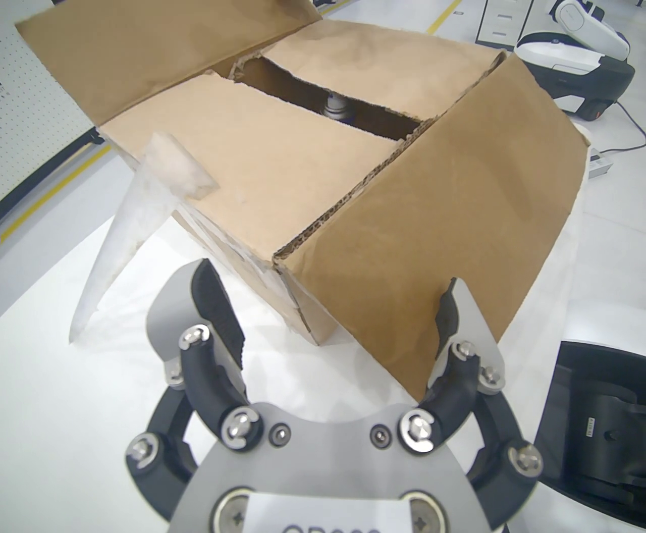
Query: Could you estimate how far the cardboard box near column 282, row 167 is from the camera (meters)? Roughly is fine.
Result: Close to 0.15 meters.
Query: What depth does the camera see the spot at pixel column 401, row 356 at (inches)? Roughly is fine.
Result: About 5 inches.
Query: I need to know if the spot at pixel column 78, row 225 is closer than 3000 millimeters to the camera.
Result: Yes.
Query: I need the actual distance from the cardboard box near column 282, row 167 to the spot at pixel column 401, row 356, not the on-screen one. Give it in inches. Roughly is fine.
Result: approx 5 inches
